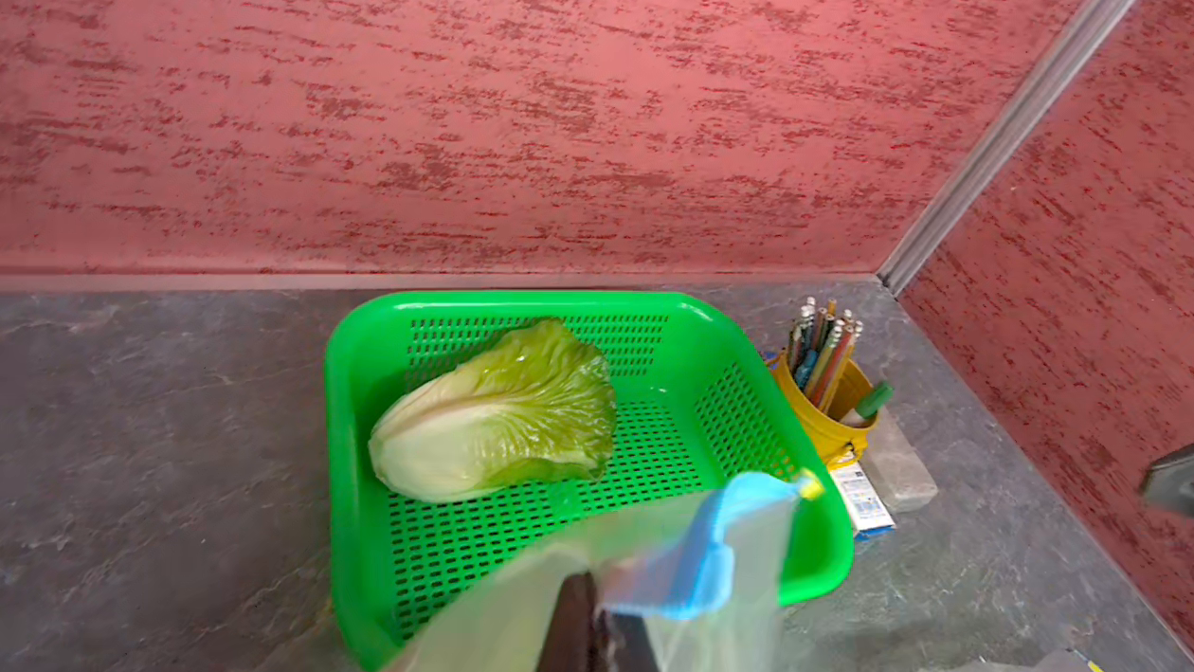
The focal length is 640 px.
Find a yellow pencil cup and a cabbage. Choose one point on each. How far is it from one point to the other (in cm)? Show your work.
Yellow pencil cup: at (840, 442), depth ≈ 55.2 cm
Cabbage: at (517, 418), depth ≈ 46.4 cm
Offset in the image plane ≈ 27.1 cm
Depth offset = 55.2 - 46.4 = 8.8 cm
Total distance = √(offset in the image plane² + depth offset²) = √(27.1² + 8.8²) = 28.5 cm
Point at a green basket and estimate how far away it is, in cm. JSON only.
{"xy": [707, 422], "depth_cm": 61.6}
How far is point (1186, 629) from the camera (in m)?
0.71
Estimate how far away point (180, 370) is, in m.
0.50
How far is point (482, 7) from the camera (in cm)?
51.5
